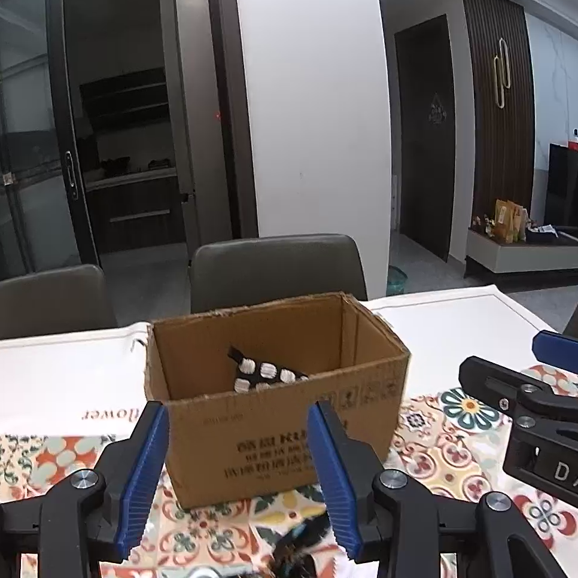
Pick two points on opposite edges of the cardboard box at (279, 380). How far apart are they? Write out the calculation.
True span ≈ 20.2 cm
Endpoints: (266, 303), (297, 486)
Span in pixels = √((297 - 266)² + (486 - 303)²) = 186 px
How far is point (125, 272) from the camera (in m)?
3.09
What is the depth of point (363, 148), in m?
1.33
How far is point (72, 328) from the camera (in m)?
0.74
